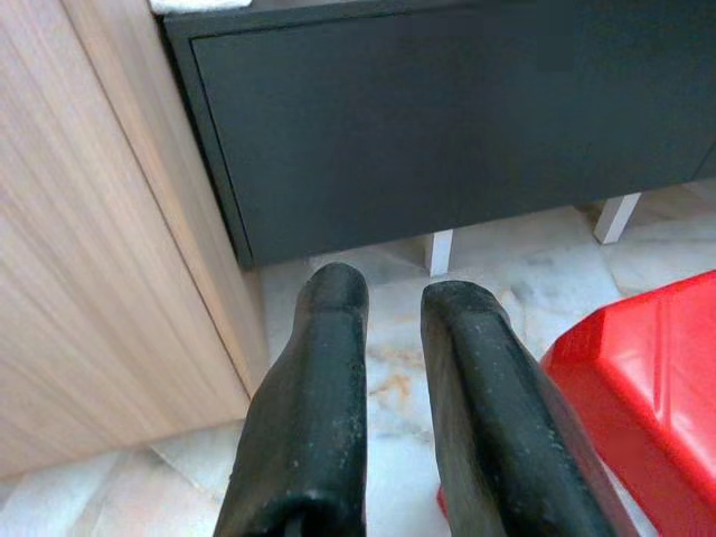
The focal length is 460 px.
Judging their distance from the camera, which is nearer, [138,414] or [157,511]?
[138,414]

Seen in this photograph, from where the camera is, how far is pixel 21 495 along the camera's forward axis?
66.6 centimetres

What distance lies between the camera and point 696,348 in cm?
29.3

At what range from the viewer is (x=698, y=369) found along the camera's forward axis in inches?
11.10

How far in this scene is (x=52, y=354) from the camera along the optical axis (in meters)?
0.450

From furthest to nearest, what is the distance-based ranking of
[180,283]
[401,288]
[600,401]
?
1. [401,288]
2. [180,283]
3. [600,401]

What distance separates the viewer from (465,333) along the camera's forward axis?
7.2cm

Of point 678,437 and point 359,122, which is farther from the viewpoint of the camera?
point 359,122

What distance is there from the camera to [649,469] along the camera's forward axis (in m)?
0.272

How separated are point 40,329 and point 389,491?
1.596ft

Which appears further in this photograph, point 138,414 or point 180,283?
point 138,414

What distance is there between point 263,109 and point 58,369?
1.145 ft

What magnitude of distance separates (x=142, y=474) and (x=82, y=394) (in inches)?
9.50

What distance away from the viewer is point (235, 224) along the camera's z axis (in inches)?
23.52

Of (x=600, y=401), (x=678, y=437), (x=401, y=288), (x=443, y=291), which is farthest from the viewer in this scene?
(x=401, y=288)

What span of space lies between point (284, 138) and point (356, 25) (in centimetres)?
14.5

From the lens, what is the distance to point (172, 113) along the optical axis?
42.3cm

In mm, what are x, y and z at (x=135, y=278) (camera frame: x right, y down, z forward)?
(-202, 8, 409)

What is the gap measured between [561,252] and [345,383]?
99.8cm

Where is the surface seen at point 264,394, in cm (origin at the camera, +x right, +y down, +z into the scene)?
(-1.5, 1.9, 6.9)

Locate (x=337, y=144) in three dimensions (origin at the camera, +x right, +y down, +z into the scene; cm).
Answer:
(-2.8, -15.1, 55.5)

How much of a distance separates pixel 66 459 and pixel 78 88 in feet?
1.707

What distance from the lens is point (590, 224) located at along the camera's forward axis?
1026 mm
